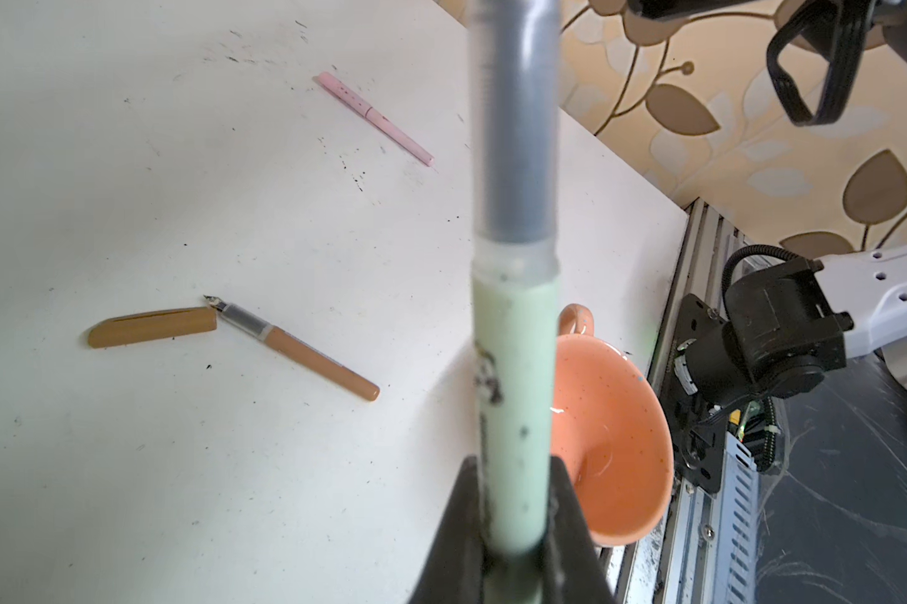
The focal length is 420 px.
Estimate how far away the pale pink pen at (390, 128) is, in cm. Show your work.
True size ≈ 14.0 cm
Opposite edges: (319, 74), (432, 161)
Apparent size = √((432 - 319)² + (161 - 74)²) = 143 px
Depth = focal length · true size / apparent size = 420 · 14.0 / 143 = 41.1 cm
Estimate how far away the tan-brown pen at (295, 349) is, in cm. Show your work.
True size ≈ 12.6 cm
Opposite edges: (205, 296), (376, 397)
Apparent size = √((376 - 205)² + (397 - 296)²) = 199 px
Depth = focal length · true size / apparent size = 420 · 12.6 / 199 = 26.6 cm
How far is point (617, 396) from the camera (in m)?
0.315
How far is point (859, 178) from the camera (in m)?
0.555
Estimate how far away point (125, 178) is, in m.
0.293
